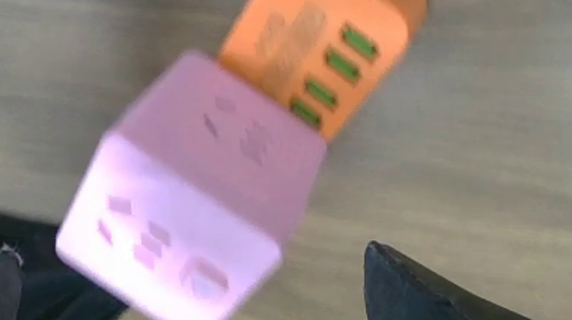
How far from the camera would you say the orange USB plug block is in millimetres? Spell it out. One hundred seventy-five millimetres.
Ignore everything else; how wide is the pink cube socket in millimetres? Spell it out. Fifty-nine millimetres.
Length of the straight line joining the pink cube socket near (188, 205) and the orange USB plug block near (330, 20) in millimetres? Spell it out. Sixty-nine millimetres.
